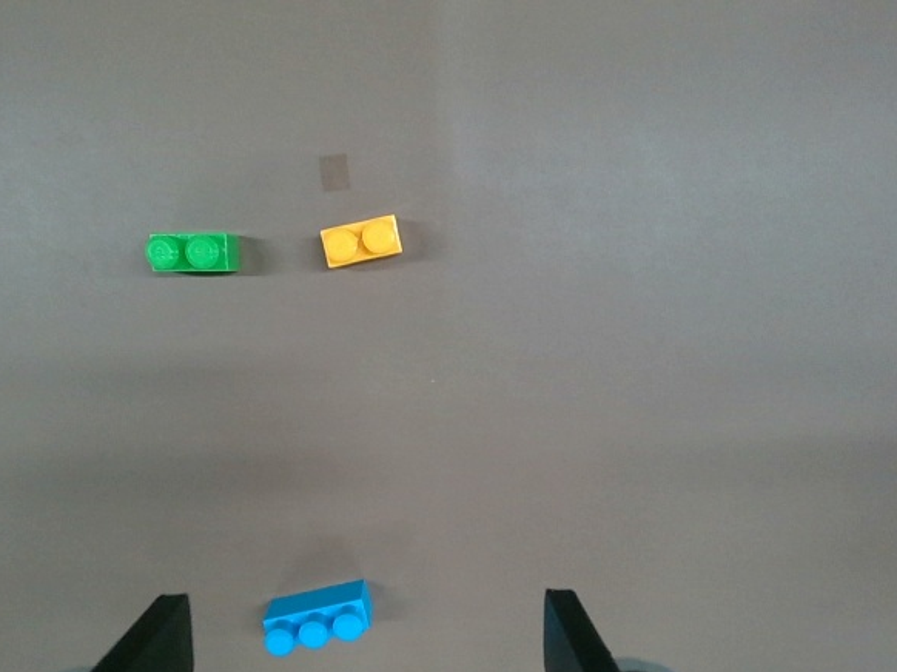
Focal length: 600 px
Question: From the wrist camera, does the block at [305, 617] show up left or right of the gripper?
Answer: left

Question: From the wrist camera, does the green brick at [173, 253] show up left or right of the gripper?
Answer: left

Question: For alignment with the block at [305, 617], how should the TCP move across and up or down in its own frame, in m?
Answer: 0.084 to the left / 0.189 down

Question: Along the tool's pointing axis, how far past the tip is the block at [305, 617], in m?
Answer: 0.362

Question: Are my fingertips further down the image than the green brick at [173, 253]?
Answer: yes

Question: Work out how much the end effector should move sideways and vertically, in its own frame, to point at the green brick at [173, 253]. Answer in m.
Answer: 0.177 to the left / 0.132 up

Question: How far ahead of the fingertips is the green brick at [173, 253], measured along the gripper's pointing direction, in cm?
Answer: 32.0

